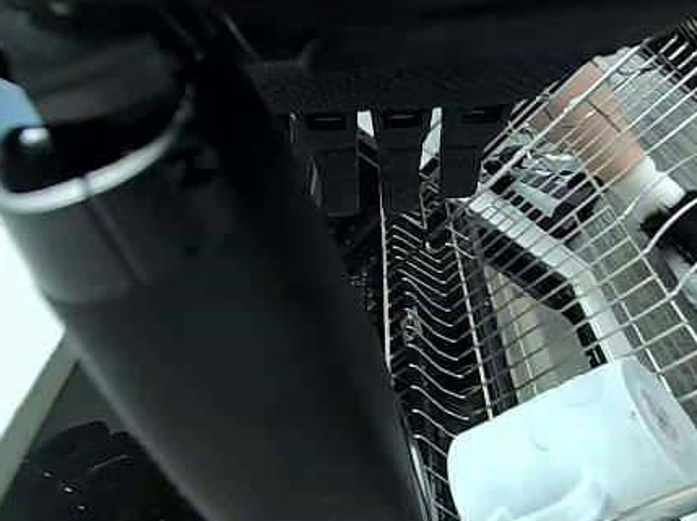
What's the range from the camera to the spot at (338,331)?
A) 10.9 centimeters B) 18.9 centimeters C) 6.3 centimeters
C

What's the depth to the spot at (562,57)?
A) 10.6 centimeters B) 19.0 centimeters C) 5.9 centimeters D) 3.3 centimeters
C

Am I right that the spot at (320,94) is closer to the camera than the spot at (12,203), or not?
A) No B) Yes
A

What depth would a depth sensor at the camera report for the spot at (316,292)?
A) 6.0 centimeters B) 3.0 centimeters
A

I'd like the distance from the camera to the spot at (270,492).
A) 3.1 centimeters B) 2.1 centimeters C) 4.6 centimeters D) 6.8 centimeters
D

